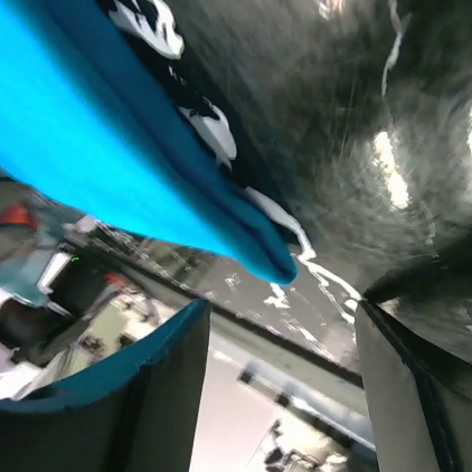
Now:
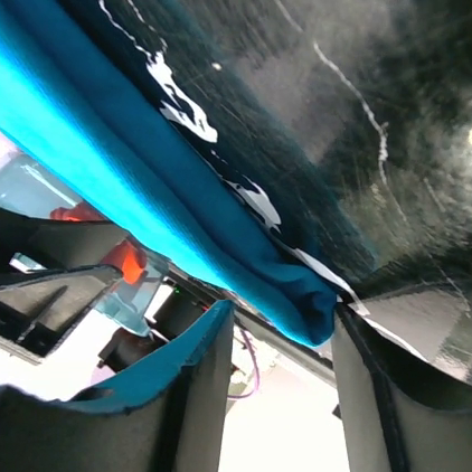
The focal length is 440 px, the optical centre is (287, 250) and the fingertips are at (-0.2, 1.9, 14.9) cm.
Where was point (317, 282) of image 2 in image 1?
[268, 223]
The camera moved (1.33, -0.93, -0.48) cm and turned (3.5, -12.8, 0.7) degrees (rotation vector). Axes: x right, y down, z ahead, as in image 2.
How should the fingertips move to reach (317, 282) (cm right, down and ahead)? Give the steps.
In image 1: (268, 223)
Lens distortion: small
Corrected for the turn = (268, 223) rotated by (-3.5, 12.8, -0.7) degrees = (367, 249)
Disparity in x = 367 - 317 = 50 px
Pixels from centre = 367 - 287 = 80 px
Depth = (focal length · move right - pixels from centre · move ahead) / disparity = (440 · 1.33 - 80 · (-0.48)) / 50 = (585.2 - (-38.4)) / 50 = 623.6 / 50 = 12.5 cm
Right of the camera = (x - centre x) · depth / focal length = (317 - 287) · 12.5 / 440 = 0.9 cm
Down from the camera = (y - centre y) · depth / focal length = (282 - 250) · 12.5 / 440 = 0.9 cm
Offset = (right, down, depth) - fingertips = (0.9, 0.9, 12.5) - (-0.2, 1.9, 14.9) = (1.1, -1.0, -2.4) cm
Between the fingers? no
